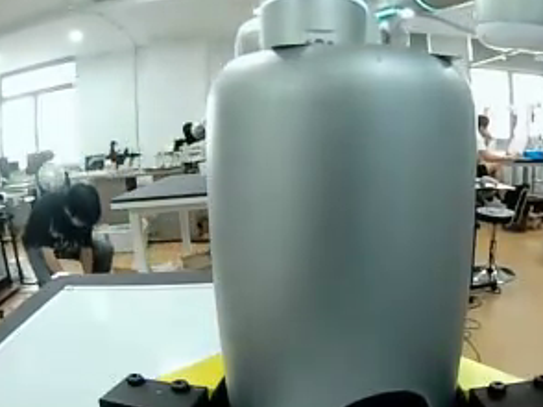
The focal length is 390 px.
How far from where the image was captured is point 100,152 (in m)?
5.338

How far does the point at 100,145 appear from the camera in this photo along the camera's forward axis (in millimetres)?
5325

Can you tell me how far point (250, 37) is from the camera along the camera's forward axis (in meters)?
0.429

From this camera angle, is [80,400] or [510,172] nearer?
[80,400]

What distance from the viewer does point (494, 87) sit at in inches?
182.61

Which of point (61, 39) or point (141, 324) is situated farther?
point (61, 39)

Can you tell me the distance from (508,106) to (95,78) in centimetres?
596.3

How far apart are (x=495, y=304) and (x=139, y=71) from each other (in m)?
5.165

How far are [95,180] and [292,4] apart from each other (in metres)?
4.254

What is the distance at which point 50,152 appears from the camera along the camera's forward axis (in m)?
5.070

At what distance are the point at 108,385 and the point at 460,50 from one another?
5647 mm

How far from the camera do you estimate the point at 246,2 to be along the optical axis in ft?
12.985

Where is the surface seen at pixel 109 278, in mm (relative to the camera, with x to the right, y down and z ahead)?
(-341, 150, 755)

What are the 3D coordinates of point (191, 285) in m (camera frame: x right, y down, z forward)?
(-0.150, 0.148, 0.697)

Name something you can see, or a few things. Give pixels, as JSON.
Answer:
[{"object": "probe", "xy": [342, 243]}]

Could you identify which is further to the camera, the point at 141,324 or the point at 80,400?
the point at 141,324

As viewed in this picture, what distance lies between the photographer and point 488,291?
2186 millimetres

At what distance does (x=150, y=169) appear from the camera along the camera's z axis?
428.4 centimetres
